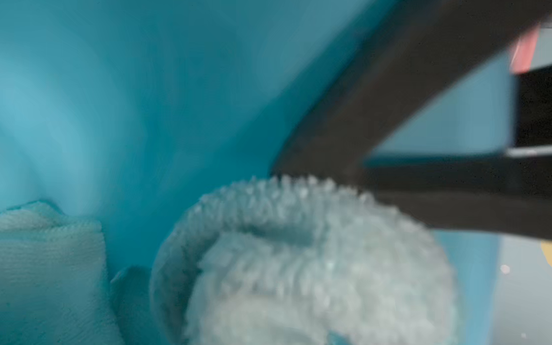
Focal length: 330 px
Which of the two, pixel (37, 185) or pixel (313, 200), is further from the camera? pixel (37, 185)
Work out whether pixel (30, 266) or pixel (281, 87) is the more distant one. pixel (30, 266)
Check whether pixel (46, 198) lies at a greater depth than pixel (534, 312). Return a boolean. false
